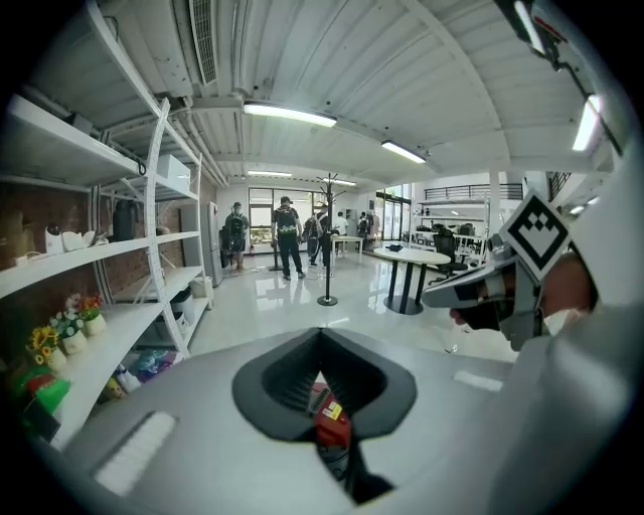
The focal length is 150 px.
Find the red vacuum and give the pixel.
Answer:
(329,423)

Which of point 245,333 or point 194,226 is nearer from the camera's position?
point 245,333

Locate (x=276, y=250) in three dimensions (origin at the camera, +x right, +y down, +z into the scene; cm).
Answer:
(-107.2, -19.5, 359.8)

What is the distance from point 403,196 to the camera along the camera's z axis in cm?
519.2

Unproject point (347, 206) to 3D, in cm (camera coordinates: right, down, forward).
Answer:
(103.0, -199.8, 558.3)

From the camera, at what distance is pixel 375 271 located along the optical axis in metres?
3.589

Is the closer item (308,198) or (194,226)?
(194,226)

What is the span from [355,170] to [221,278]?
461.9 cm

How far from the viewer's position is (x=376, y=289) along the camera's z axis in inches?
99.25

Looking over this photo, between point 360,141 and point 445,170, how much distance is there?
2.705 metres

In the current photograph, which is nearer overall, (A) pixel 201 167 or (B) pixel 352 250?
(A) pixel 201 167

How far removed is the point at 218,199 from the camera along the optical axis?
4.447 m

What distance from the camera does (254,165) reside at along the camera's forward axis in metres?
3.893

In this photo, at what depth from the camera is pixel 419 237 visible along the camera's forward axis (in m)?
3.887

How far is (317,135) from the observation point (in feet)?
8.217

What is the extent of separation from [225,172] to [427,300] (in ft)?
19.080

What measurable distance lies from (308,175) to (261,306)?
4575mm

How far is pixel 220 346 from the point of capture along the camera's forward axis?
1131 mm
